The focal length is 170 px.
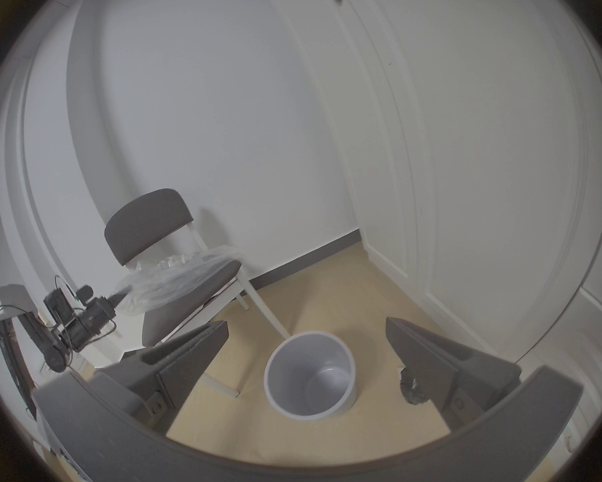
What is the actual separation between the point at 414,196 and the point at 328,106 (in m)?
0.453

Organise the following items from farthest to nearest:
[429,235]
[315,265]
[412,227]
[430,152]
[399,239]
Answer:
1. [315,265]
2. [399,239]
3. [412,227]
4. [429,235]
5. [430,152]

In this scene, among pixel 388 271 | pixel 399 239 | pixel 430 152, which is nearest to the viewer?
pixel 430 152

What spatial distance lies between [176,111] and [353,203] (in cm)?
99.8

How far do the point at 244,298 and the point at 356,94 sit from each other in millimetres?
1152

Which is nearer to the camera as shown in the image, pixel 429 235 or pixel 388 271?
pixel 429 235

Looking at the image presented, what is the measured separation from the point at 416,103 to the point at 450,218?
24.2cm

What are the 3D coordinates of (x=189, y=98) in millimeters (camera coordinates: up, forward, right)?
(701, 596, -562)

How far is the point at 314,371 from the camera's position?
515 millimetres

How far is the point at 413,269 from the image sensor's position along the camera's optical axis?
0.515 m

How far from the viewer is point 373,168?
1.584 ft

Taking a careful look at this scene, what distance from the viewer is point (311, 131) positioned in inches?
31.18

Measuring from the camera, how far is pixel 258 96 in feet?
2.204

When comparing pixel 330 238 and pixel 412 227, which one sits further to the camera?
pixel 330 238

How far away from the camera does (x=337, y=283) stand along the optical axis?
2.927 feet

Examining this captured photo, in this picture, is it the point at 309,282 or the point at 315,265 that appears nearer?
the point at 309,282

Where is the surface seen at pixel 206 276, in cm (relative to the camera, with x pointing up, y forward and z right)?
(-11.8, 52.1, -31.2)

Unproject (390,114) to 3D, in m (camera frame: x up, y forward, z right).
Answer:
(0.281, 0.299, 0.201)

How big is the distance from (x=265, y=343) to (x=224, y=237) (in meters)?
0.596

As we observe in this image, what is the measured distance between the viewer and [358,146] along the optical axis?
498 mm

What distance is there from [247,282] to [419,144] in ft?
1.986

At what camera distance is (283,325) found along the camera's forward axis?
2.582 feet

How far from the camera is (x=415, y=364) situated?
0.197ft
